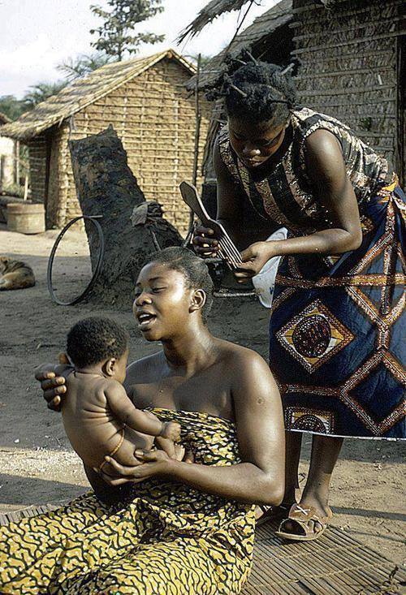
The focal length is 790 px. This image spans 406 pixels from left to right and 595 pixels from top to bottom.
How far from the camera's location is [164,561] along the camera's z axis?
6.39 feet

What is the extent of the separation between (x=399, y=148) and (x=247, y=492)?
5343 mm

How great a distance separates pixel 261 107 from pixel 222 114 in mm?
7677

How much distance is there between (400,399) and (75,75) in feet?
93.5

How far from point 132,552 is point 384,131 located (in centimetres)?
560

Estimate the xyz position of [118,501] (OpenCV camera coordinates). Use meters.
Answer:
(-0.25, 0.61, 2.34)

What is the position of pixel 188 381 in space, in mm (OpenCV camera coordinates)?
(-43, 257, 2391)

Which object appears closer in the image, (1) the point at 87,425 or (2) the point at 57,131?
(1) the point at 87,425

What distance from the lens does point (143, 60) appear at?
1659 centimetres

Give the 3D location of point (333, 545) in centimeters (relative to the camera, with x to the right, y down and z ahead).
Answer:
(44, 83, 265)

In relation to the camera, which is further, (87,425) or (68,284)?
(68,284)

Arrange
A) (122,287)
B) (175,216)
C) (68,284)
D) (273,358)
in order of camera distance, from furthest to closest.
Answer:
(175,216) > (68,284) > (122,287) > (273,358)

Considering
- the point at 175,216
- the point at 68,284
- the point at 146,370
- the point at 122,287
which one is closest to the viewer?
the point at 146,370

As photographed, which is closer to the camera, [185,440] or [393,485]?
[185,440]

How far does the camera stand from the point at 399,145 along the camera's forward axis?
6.89m

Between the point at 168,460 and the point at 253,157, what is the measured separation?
1075mm

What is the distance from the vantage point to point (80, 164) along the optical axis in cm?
988

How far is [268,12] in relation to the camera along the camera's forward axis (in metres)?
9.96

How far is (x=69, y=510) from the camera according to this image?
2.28 metres

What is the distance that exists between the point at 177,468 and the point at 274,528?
1.00 meters

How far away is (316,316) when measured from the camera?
3088 millimetres

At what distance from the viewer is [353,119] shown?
732 centimetres

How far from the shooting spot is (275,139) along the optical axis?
2662mm
